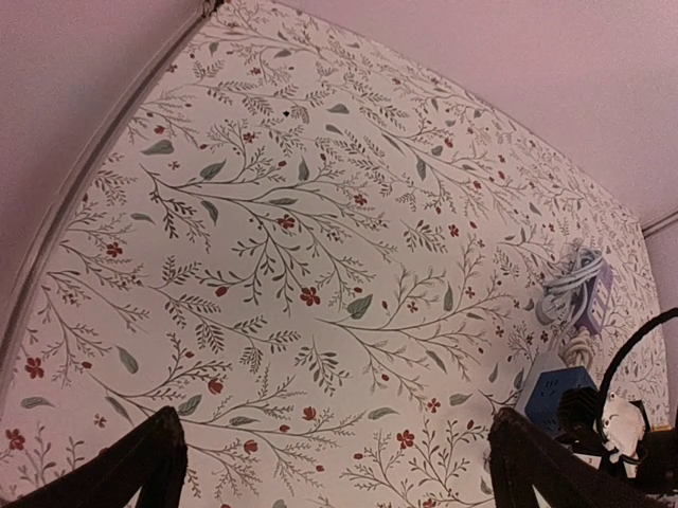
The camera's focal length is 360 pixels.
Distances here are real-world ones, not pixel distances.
| distance from the point at (309,33) to the point at (517,134) | 0.42 m |
| far object the point at (309,33) vs the point at (177,275) | the point at (309,33) |
| the point at (341,404) camera range | 0.29 m |
| range to the point at (517,134) | 0.60 m |
| nearer the camera, the point at (357,243) or the point at (340,468) | the point at (340,468) |
| line length the point at (341,404) to the point at (232,174) | 0.24 m |
| the point at (232,174) depth from viewpoint | 0.34 m |
